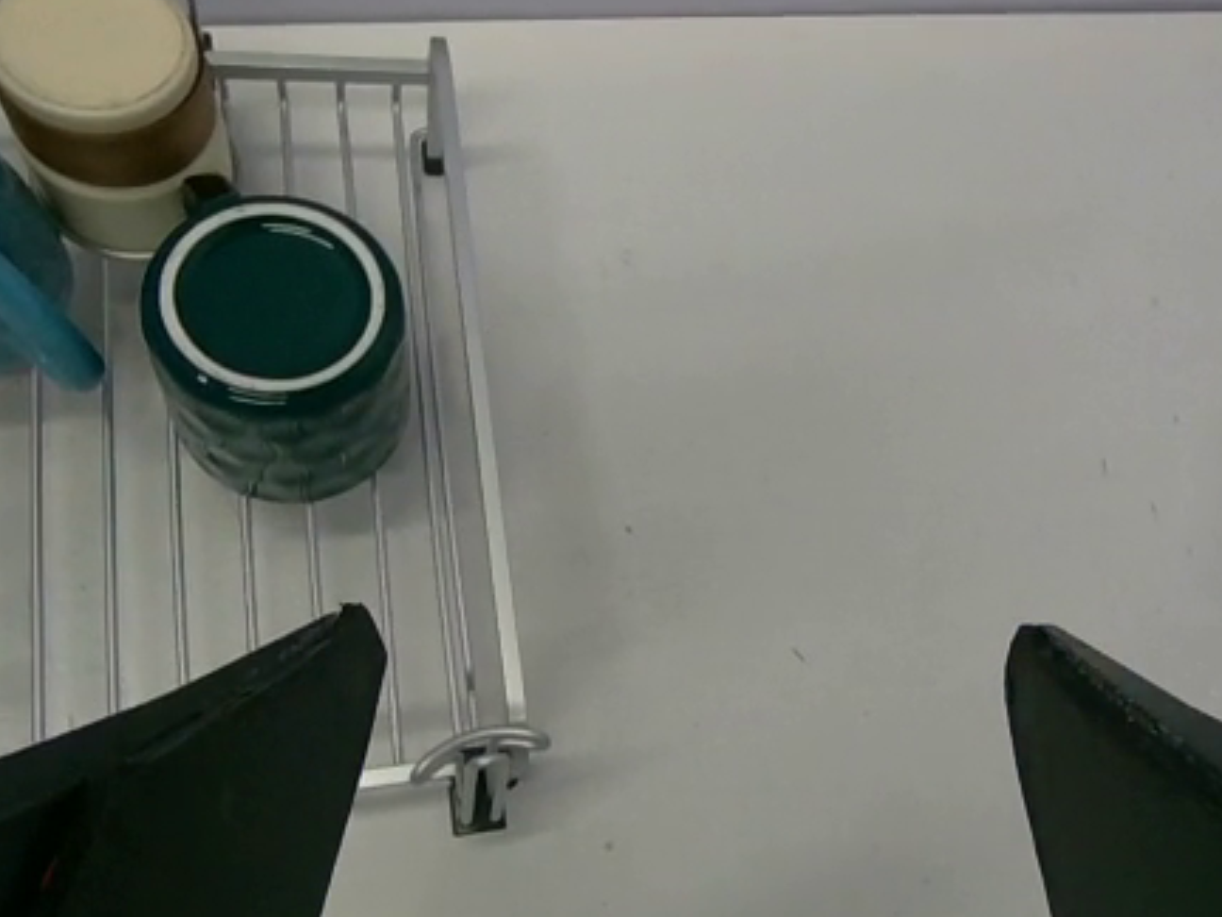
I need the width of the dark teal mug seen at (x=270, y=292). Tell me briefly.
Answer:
roughly 8.0 centimetres
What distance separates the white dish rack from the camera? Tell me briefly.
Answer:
43.3 centimetres.
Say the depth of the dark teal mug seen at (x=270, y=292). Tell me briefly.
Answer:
The depth is 36.2 centimetres.
